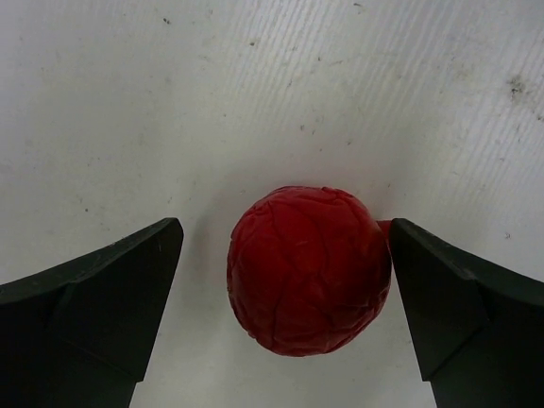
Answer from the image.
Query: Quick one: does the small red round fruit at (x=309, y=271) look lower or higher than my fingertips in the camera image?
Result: Lower.
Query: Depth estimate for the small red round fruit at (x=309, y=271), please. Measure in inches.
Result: 5 inches.
